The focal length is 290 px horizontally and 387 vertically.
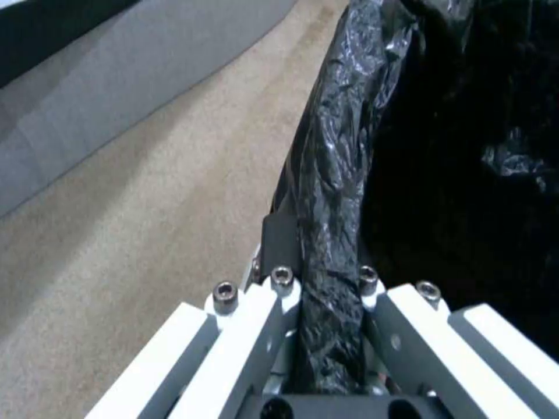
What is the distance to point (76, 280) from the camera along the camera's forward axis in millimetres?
429

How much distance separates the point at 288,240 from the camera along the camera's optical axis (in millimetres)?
109

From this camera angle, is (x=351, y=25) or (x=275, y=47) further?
(x=275, y=47)

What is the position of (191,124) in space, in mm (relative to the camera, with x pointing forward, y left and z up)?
(625, 194, 136)

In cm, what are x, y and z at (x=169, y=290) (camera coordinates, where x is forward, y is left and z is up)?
(44.9, 17.5, -9.9)

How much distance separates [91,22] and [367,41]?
1.471 ft

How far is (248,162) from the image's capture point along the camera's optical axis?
60.5cm

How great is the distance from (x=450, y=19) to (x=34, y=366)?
523mm

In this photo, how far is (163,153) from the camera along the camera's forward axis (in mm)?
575

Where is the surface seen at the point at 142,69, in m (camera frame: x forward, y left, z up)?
(0.543, 0.263, 0.198)

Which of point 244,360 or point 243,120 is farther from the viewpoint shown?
point 243,120

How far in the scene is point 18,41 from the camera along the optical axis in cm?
32.2

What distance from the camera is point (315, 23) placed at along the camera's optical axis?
3.013 feet

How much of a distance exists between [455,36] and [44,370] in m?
0.514

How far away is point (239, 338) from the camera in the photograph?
7.4 centimetres

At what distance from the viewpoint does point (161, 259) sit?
46.9cm

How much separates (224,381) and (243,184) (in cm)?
51.9

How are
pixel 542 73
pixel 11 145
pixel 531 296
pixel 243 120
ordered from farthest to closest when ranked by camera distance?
1. pixel 243 120
2. pixel 11 145
3. pixel 531 296
4. pixel 542 73

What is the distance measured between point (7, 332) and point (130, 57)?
367mm

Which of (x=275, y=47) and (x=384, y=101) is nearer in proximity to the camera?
(x=384, y=101)

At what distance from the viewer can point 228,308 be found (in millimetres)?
91

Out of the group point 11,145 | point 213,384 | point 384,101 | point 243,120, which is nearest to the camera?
point 213,384
